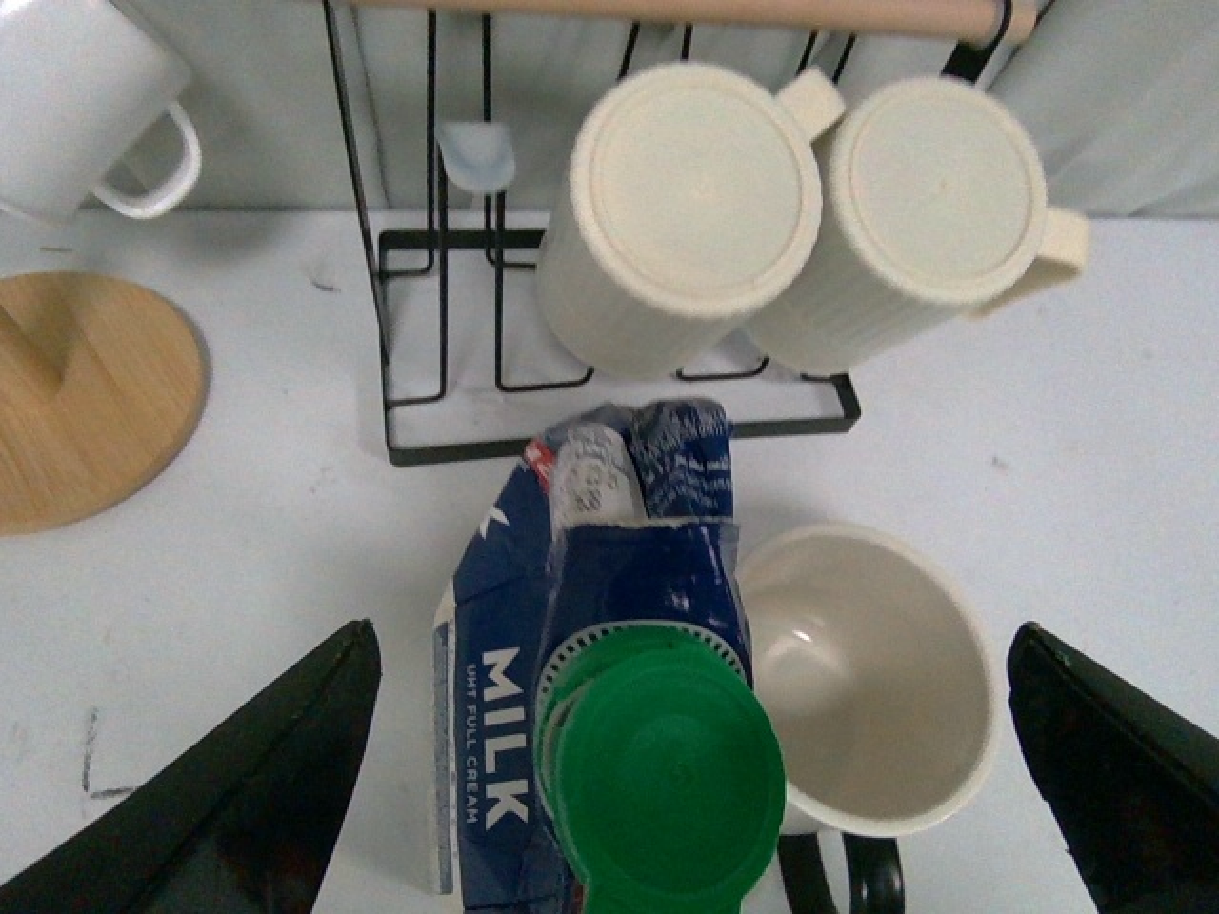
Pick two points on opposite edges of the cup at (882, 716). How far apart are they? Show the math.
Physical size ≈ 9.6 cm
Edges: (852, 527), (901, 835)
Size in the image = sqrt((901 - 852)^2 + (835 - 527)^2) = 312 px
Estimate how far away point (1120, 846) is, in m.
0.079
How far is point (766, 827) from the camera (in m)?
0.088
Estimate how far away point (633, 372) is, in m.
0.284
